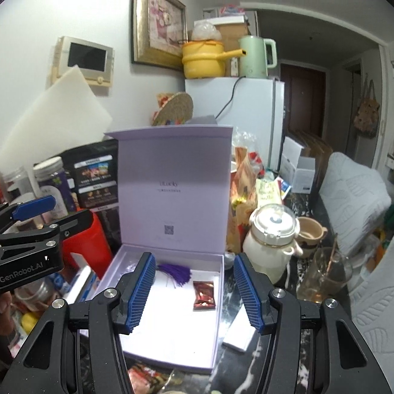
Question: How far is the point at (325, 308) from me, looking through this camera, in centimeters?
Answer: I'd estimate 5.8 cm.

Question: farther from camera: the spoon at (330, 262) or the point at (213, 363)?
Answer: the spoon at (330, 262)

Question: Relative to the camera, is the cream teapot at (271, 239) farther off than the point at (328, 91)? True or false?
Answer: false

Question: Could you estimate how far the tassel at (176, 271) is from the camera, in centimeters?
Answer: 37.0 cm from the camera.

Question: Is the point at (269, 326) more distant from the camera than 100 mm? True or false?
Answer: false

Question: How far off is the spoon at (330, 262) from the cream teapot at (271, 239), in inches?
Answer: approx 5.7 in

